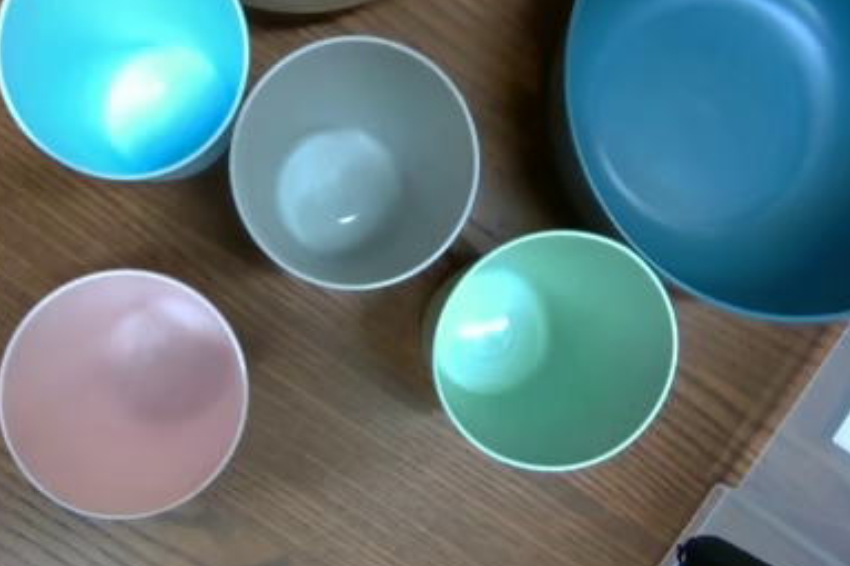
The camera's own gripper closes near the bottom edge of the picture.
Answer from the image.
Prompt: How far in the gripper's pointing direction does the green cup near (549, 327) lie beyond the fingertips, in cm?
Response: ~20.0 cm

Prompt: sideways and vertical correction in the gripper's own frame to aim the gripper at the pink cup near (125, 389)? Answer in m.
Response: left by 0.083 m; down by 0.087 m

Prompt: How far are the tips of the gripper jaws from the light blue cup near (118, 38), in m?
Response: ~0.243 m

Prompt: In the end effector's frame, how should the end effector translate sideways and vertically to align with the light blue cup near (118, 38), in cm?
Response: left by 8.1 cm; up by 4.3 cm

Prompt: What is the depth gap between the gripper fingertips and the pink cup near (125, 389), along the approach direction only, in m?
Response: ~0.179 m

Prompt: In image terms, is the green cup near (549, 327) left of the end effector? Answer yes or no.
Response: no

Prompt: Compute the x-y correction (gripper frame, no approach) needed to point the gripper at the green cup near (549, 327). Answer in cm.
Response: right by 9.4 cm; down by 7.0 cm

